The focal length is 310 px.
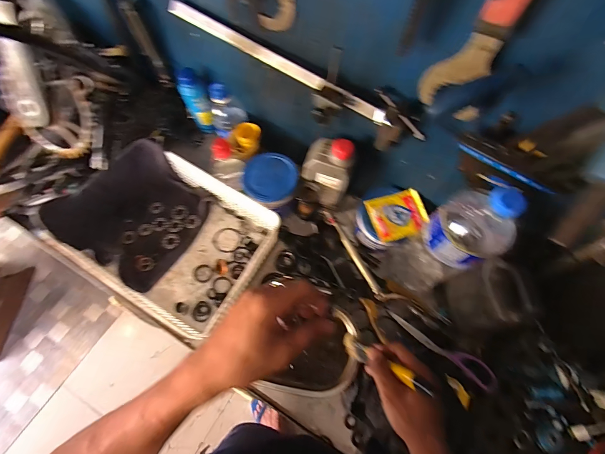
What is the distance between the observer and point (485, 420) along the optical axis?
47.6cm

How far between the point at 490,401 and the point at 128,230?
2.282 feet

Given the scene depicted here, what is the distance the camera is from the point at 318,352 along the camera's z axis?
55.6 centimetres

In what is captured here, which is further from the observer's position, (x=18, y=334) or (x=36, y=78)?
(x=18, y=334)

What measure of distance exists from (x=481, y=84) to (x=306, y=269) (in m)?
0.391

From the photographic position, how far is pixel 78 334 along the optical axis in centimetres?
131.1

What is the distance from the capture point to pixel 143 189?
63.1cm

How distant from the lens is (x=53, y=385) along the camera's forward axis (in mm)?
1231

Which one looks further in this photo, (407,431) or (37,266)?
(37,266)

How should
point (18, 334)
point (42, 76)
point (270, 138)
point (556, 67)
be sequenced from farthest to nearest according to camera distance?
point (18, 334) > point (270, 138) > point (42, 76) > point (556, 67)

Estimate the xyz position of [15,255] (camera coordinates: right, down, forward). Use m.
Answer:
(-1.328, 0.130, 1.444)

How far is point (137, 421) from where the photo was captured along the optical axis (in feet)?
0.929

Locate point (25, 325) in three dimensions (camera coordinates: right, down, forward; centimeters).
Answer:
(-116.6, 41.6, 131.5)

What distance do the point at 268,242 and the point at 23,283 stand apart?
1440mm

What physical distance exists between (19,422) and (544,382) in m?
1.691

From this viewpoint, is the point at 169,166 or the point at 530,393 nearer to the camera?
the point at 530,393

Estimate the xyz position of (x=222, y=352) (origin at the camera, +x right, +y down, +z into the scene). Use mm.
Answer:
(-73, 115, 286)

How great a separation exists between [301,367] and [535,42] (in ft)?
1.779

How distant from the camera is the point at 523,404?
1.586 ft

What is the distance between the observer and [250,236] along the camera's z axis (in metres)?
0.623

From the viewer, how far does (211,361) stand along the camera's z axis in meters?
0.286

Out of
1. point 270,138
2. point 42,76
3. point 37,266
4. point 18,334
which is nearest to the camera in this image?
point 42,76

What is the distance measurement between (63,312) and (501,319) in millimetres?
1614
